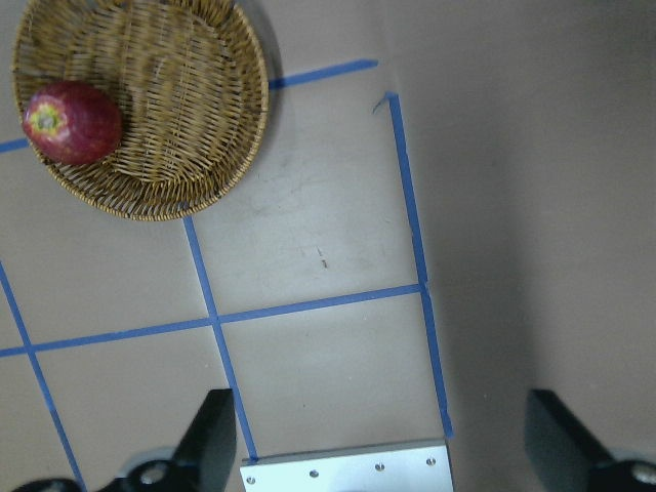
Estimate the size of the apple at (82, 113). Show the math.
True size: about 7.8 cm
Opposite edges: (43, 153), (104, 92)
Size in pixels = sqrt((104 - 43)^2 + (153 - 92)^2) = 86 px
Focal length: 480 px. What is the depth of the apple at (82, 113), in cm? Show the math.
Depth = focal length * true size / size in pixels = 480 * 7.8 / 86 = 43.5 cm
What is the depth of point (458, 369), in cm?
52.5
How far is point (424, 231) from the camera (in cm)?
49.0
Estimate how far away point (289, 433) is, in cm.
56.6
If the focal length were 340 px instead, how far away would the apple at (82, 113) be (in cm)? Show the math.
Depth = focal length * true size / size in pixels = 340 * 7.8 / 86 = 30.8 cm
